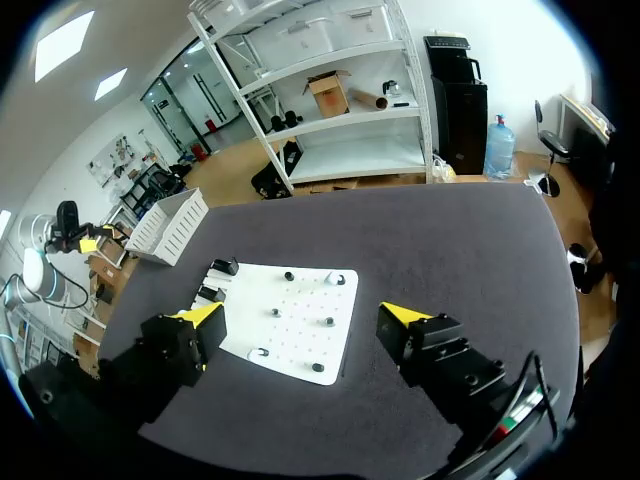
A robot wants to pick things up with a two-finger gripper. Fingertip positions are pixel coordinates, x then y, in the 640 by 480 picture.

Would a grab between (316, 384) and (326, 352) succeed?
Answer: Yes

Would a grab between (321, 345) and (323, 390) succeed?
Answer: Yes

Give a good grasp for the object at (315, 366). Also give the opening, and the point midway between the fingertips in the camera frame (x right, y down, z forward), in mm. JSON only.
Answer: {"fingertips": [[317, 380], [320, 355]], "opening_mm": 32, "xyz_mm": [13, 161, 216]}

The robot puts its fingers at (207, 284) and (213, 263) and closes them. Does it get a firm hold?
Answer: No

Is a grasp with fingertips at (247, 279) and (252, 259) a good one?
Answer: No

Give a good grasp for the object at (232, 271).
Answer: [[220, 281], [228, 258]]

